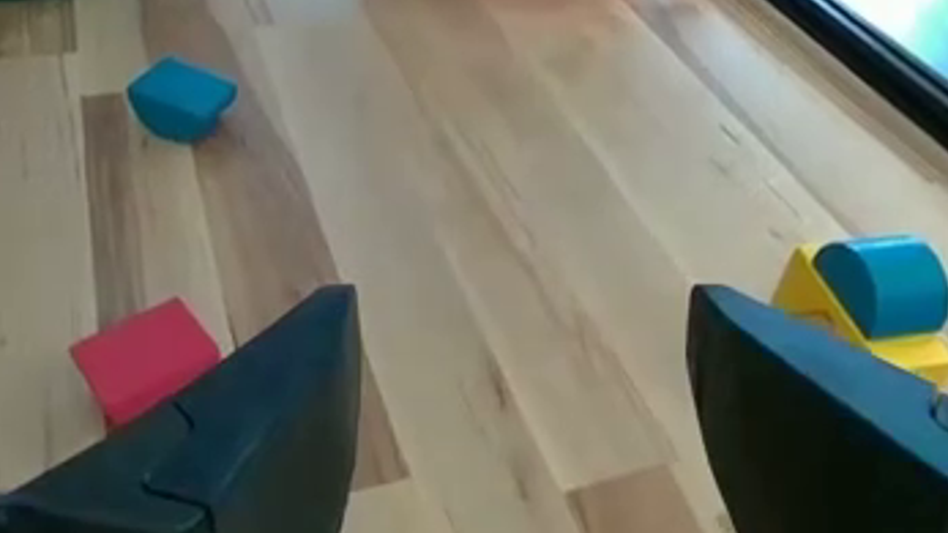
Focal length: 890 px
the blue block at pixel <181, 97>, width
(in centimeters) 4.1cm
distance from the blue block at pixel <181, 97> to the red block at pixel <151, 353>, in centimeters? 14.1cm
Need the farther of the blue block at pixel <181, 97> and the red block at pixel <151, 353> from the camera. The blue block
